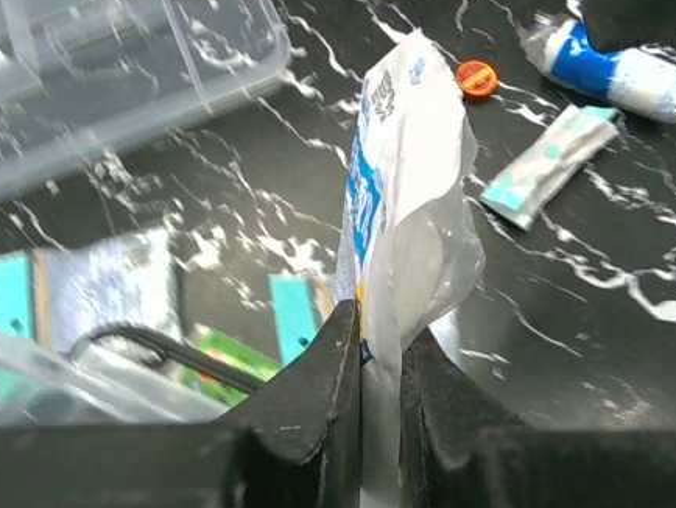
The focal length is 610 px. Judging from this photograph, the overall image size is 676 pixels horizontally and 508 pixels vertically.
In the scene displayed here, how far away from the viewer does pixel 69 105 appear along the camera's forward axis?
0.381m

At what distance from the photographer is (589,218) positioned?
33.4 cm

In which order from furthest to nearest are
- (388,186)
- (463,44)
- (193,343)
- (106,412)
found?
(463,44), (193,343), (106,412), (388,186)

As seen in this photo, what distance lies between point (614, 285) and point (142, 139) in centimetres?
28.3

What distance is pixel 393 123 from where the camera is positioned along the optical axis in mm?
127

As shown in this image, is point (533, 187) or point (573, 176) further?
point (573, 176)

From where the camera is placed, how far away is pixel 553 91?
36.4 centimetres

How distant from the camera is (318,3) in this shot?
1.305 ft

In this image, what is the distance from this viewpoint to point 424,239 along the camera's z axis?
11.5 cm

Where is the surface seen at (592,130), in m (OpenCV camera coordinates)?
(0.141, -0.069, 0.326)

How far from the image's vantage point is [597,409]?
0.299 m

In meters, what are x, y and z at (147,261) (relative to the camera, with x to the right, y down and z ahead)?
(-0.099, 0.003, 0.328)

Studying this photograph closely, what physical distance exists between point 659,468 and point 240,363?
276mm

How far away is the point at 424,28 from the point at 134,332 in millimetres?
259

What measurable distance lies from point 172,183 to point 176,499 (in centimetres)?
34.2

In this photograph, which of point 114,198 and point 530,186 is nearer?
point 530,186

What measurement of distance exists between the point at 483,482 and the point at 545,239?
31.9 cm

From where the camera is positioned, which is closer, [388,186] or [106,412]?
[388,186]

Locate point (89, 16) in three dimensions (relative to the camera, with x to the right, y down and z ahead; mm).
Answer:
(-155, -149, 391)

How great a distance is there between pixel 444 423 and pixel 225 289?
0.267 m

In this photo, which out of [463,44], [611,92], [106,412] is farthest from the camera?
[463,44]

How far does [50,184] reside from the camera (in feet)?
1.192

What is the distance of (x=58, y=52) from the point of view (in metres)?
0.387
